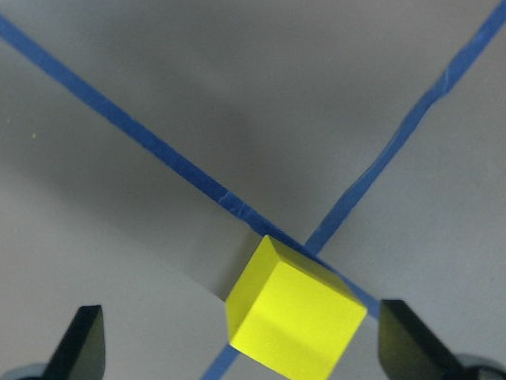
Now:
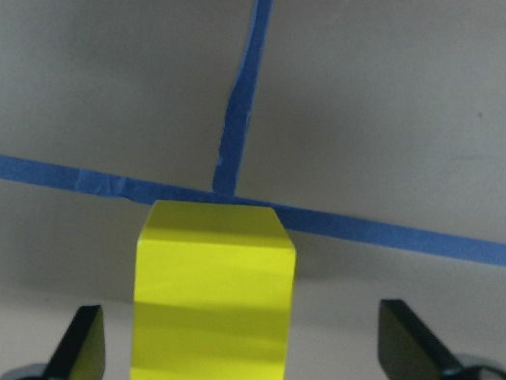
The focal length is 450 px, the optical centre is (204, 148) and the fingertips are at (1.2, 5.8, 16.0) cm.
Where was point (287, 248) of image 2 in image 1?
[362, 307]
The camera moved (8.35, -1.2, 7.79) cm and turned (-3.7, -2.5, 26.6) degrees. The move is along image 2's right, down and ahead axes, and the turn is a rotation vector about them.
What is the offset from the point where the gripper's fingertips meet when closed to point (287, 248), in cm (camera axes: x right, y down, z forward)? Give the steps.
Match in image 1: (362, 307)
Lens distortion: small
Without the rotation = (362, 307) rotated by (3.7, 2.5, -26.6) degrees = (430, 187)
Disparity in x = 430 - 287 = 143 px
Pixels from centre = 430 - 204 = 226 px
Depth = (focal length * move right - pixels from centre * move ahead) / disparity = (450 * 8.35 - 226 * 7.79) / 143 = (3757.5 - 1760.54) / 143 = 1996.96 / 143 = 14.0 cm
Right of the camera = (x - centre x) * depth / focal length = (287 - 204) * 14.0 / 450 = 2.6 cm
Down from the camera = (y - centre y) * depth / focal length = (248 - 148) * 14.0 / 450 = 3.1 cm
Offset = (right, down, depth) - fingertips = (2.6, 3.1, 14.0) - (1.2, 5.8, 16.0) = (1.4, -2.7, -2.0) cm
Is that point where the fingertips would close? no
